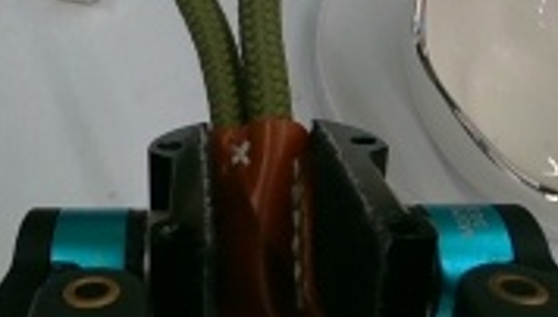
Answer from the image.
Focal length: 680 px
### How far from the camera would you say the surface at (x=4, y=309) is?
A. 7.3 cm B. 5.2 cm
A.

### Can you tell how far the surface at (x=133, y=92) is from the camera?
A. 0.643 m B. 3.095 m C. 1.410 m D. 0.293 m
D.

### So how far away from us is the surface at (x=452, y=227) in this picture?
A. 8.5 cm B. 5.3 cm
A.

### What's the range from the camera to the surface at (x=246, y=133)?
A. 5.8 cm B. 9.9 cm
B.

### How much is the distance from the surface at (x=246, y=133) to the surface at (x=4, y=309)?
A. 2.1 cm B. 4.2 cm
B.

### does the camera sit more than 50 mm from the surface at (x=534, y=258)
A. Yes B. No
A.

